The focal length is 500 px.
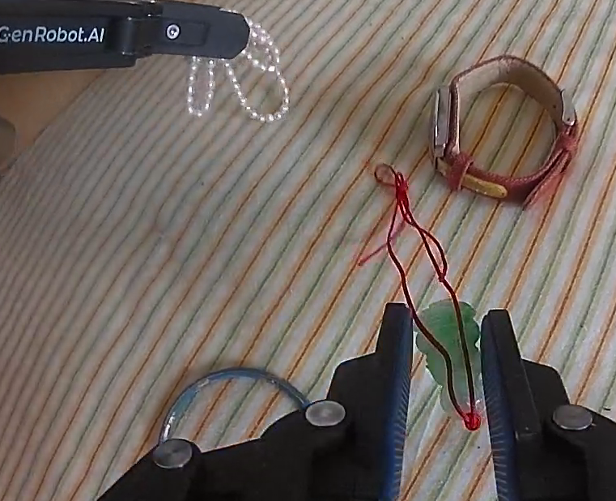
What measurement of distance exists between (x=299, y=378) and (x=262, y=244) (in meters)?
0.056

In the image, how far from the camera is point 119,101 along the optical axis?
0.875ft

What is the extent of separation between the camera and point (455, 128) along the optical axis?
174 mm

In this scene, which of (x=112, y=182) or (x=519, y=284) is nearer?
(x=519, y=284)

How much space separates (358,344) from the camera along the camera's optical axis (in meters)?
0.177

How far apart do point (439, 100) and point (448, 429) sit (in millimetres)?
120

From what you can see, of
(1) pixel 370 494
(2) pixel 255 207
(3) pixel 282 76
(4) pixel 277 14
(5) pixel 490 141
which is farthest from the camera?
(4) pixel 277 14

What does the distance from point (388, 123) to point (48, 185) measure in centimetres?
19.6

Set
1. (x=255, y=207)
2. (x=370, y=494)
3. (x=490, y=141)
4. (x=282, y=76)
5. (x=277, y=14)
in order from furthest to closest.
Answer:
(x=277, y=14) > (x=282, y=76) > (x=255, y=207) > (x=490, y=141) > (x=370, y=494)

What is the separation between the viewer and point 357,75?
0.732 feet

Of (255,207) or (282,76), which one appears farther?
(282,76)

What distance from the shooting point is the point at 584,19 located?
0.654 ft

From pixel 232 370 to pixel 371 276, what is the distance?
0.213 feet

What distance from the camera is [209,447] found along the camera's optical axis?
0.584 ft

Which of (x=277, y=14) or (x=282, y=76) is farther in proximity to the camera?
(x=277, y=14)

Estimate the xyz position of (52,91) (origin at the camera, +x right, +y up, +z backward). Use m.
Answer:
(-0.163, 0.088, -0.267)

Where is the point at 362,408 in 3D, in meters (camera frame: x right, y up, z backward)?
(0.008, -0.027, -0.082)

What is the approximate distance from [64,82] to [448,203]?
23.9 cm

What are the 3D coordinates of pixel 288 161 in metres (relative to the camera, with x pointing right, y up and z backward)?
(-0.009, 0.038, -0.216)

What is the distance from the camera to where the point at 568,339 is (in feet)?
0.505

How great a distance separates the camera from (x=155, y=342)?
0.202 meters

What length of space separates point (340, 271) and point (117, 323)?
4.09 inches

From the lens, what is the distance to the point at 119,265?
222mm
